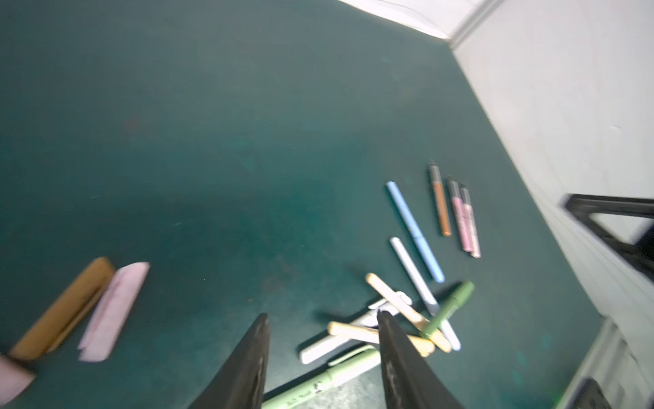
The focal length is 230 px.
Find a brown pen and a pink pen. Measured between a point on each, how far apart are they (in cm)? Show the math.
Brown pen: pixel (439, 193), depth: about 36.6 cm
Pink pen: pixel (457, 205), depth: about 37.6 cm
Difference across the image: about 3.9 cm
Depth difference = 37.6 - 36.6 = 1.0 cm
Straight-line distance = sqrt(difference across the image^2 + depth difference^2) = sqrt(3.9^2 + 1.0^2) = 4.0 cm
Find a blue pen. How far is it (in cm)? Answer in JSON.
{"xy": [419, 239], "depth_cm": 30.8}
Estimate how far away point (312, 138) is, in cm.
30.6
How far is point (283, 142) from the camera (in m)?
0.282
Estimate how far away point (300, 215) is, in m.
0.257
